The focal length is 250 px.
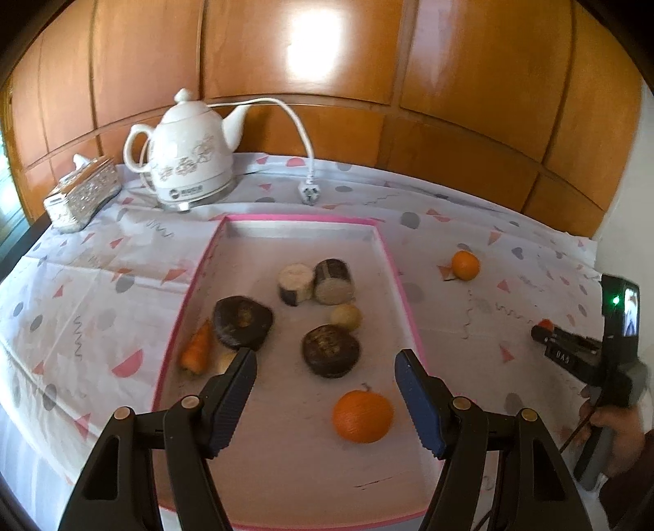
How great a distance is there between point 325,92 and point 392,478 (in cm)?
53.2

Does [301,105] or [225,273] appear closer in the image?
[225,273]

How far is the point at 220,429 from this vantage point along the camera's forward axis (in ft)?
0.217

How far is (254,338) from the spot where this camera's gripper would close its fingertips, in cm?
7.1

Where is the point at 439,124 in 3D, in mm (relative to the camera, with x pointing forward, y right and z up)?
(374, 220, 306)

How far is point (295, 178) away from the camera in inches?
16.88

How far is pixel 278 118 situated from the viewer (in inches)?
15.63

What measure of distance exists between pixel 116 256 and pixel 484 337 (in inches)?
18.63

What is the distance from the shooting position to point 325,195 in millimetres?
397

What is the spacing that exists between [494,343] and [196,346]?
28.8 centimetres

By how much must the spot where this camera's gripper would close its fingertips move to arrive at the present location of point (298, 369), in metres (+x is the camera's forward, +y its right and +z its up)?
(0.054, -0.020, -0.031)

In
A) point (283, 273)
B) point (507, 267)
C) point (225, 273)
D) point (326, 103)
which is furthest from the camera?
point (326, 103)

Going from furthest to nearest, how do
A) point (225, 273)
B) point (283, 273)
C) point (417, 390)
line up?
point (225, 273), point (283, 273), point (417, 390)

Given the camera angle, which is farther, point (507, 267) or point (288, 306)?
point (507, 267)

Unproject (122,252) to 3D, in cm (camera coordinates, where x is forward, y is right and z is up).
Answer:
(26.5, -28.3, 4.4)

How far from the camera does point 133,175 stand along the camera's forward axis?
431 mm

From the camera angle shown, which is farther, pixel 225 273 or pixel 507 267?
pixel 507 267

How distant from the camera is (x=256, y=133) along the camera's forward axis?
41.8 cm

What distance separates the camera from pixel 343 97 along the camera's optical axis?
360 millimetres

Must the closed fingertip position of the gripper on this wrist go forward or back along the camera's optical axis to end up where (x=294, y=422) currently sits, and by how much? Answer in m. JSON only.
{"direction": "forward", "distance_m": 0.024}

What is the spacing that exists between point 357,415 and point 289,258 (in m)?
0.184

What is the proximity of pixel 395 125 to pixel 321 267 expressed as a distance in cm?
35.8

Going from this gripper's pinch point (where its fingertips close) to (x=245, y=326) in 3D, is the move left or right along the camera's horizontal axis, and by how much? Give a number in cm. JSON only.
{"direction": "left", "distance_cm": 5.8}

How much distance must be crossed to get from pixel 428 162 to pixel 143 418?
1.787ft

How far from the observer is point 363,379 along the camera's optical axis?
18.3cm

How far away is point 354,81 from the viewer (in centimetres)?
33.6

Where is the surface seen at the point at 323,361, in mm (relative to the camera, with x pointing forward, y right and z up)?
(170, 0, -54)
